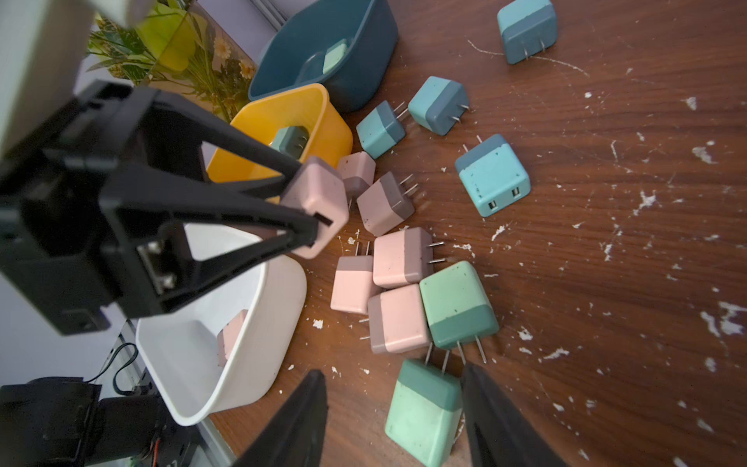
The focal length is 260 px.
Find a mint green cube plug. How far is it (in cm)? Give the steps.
Location: (426, 399)
Edges: (390, 405), (458, 424)
Span in the image = √((458 − 390)² + (424 − 405)²) = 71 px
Physical span ≈ 4.4 cm
Distance from the camera = focal length × physical span / span in the image = 260 × 4.4 / 71 = 16.1 cm
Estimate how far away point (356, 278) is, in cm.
23.5
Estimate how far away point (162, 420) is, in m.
0.340
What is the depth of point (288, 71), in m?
0.485
